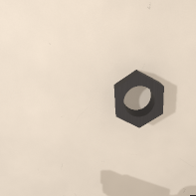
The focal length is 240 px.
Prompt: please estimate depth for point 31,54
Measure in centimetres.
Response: Roughly 20.8 cm.

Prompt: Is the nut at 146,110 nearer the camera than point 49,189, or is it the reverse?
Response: The nut at 146,110 is the nearer one.

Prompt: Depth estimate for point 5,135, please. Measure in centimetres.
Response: It's about 22.4 cm away.

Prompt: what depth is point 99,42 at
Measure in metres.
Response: Somewhere near 0.203 m.

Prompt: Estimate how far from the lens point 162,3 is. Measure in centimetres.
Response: Maybe 19.5 cm.

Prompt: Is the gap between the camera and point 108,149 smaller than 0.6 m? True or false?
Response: true

